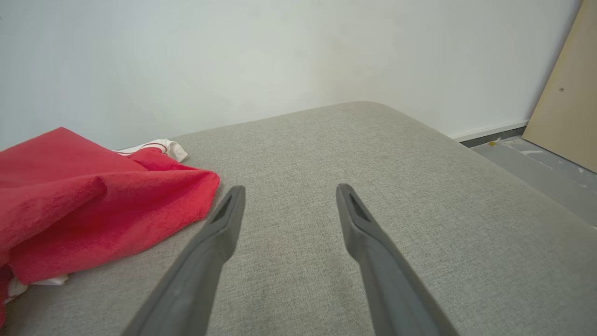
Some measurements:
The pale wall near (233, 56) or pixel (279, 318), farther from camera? pale wall near (233, 56)
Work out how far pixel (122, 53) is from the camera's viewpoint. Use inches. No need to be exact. 18
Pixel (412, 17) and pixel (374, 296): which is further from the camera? pixel (412, 17)
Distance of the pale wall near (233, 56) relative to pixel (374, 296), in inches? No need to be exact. 23
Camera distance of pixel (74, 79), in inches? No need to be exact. 18
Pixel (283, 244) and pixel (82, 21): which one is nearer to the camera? pixel (283, 244)
